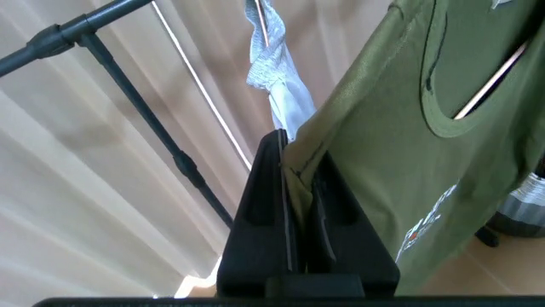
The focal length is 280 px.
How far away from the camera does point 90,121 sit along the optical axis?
717 millimetres

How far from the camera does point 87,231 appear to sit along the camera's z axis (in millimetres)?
901

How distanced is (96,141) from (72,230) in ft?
1.141

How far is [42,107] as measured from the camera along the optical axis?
0.658 m

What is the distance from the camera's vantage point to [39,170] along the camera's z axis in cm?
73.9

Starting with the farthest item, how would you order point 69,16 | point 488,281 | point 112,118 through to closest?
point 488,281 → point 112,118 → point 69,16

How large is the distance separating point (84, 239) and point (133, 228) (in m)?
0.148

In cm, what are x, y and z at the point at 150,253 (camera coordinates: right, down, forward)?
(-46.1, 38.8, 106.6)

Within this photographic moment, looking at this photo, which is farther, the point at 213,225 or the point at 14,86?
the point at 213,225

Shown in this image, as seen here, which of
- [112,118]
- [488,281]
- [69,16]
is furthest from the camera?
[488,281]

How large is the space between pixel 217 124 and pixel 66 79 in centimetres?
38.9

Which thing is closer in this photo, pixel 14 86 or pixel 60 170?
pixel 14 86

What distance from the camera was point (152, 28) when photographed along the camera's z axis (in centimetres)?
65.7

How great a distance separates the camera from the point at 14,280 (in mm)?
912

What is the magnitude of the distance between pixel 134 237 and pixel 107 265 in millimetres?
164

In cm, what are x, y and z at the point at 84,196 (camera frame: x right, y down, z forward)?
(-55.8, 13.0, 83.0)

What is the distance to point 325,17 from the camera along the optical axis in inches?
31.13

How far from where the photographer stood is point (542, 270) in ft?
2.960

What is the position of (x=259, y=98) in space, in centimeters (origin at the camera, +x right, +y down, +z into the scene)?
(-3.2, -16.9, 85.6)

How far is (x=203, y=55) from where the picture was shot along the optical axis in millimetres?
721

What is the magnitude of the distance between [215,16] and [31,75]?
0.436m

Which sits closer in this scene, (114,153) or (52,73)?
(52,73)

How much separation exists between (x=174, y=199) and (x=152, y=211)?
0.085 meters
